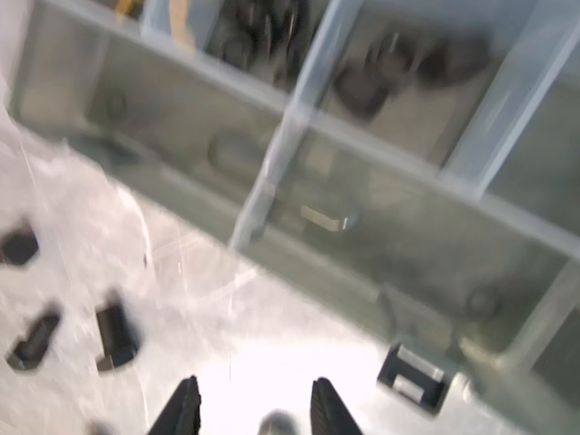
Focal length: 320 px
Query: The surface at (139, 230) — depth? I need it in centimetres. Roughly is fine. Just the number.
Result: 21
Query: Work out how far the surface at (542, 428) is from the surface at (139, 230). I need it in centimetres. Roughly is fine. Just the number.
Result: 22
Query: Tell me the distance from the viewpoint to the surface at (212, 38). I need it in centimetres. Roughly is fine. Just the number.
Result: 18
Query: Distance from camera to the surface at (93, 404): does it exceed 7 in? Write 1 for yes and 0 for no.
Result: 1
